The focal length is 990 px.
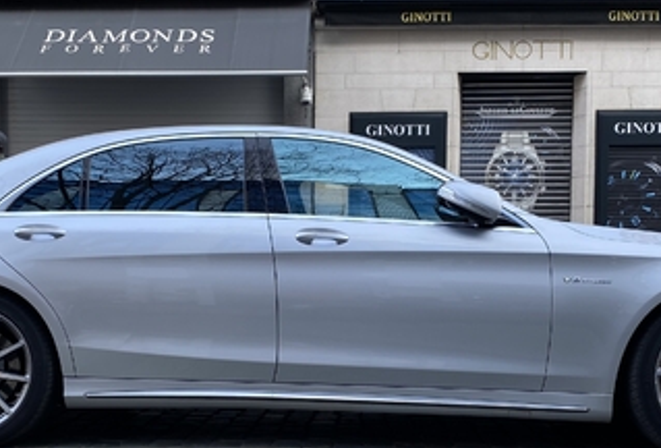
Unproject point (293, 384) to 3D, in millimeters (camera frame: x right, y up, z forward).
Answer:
(-175, -753, 4590)

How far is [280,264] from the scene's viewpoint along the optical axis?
4.62 metres

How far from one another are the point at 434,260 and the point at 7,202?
2.11 m

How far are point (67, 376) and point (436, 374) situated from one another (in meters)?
1.75

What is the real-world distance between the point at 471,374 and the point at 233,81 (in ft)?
26.5

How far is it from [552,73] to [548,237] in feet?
25.7

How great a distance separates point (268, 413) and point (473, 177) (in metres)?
7.09

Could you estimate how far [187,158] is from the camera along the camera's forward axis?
4.92m

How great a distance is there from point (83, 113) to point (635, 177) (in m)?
6.69

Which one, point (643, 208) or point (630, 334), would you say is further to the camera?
point (643, 208)

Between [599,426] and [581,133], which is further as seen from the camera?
[581,133]

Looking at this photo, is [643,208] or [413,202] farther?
[643,208]

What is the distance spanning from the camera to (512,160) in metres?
12.3

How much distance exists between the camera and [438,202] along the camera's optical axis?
4.69 m

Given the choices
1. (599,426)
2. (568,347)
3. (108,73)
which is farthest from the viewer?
(108,73)

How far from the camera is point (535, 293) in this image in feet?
14.9

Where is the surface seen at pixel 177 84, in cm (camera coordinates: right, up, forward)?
(-186, 168, 1207)

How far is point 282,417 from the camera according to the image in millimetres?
5672

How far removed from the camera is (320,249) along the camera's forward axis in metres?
4.63

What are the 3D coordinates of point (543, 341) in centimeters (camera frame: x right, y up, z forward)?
(97, -54, 452)

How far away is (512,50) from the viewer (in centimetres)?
1200

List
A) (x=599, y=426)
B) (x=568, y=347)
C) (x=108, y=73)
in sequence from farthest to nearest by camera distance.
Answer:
1. (x=108, y=73)
2. (x=599, y=426)
3. (x=568, y=347)

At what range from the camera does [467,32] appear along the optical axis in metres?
12.0
